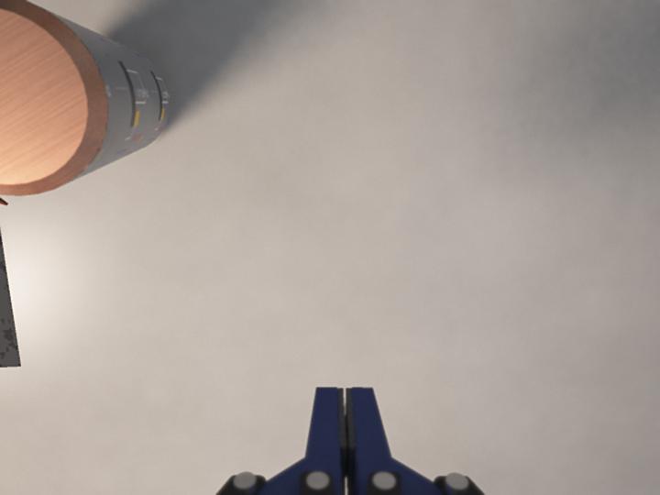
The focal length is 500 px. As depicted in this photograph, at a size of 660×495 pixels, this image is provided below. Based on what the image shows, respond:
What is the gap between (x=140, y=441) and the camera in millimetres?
315

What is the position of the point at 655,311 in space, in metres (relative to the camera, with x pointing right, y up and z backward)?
(0.229, -0.045, -0.352)

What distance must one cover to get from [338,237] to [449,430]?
165mm

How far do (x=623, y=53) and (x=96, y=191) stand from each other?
31.2cm

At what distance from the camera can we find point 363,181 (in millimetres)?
292

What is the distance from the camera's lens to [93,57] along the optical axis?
0.137 meters

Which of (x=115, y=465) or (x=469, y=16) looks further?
(x=115, y=465)

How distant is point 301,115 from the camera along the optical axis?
0.276 metres

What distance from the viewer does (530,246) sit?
32.1 cm

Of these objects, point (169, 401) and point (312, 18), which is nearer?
point (312, 18)

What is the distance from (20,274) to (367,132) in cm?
20.8

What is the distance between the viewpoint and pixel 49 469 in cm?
31.0

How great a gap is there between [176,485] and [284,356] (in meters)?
0.114

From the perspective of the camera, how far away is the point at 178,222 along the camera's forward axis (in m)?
0.281

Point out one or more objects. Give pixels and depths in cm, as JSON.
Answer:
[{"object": "can", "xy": [70, 100], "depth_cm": 13.5}]

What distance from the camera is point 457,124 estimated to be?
0.291 meters

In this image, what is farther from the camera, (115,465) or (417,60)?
(115,465)

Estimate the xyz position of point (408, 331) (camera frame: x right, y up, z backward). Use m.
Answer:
(0.051, -0.054, -0.324)
